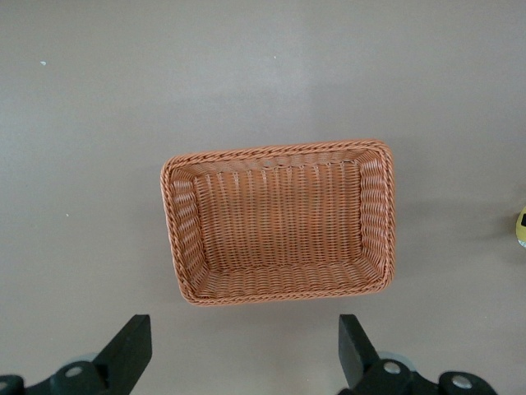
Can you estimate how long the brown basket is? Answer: 34.0 centimetres
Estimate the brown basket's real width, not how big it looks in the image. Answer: 23.8 centimetres
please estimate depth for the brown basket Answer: 45.9 centimetres
